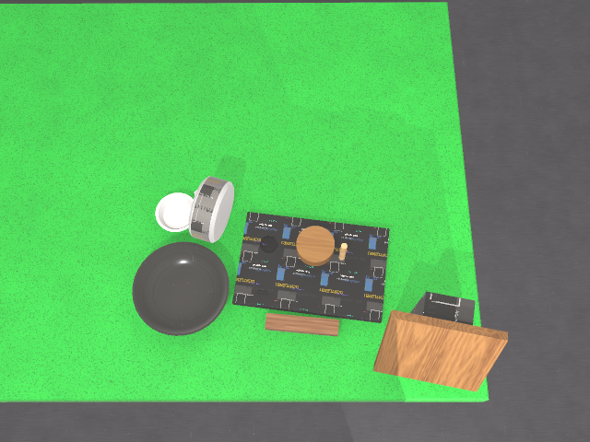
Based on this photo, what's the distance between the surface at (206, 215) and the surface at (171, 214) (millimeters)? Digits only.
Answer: 102
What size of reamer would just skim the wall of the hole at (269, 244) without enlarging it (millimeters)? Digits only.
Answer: 25
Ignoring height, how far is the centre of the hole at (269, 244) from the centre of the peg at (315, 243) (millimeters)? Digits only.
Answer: 63
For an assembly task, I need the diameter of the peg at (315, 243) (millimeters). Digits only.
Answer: 51
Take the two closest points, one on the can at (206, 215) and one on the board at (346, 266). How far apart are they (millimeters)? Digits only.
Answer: 22
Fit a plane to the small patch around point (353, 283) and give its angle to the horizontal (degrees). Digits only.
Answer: 0
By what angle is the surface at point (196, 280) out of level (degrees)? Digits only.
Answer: 0
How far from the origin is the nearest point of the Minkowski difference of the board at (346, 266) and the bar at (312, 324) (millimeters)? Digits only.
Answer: 5
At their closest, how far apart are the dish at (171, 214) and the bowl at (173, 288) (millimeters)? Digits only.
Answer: 23
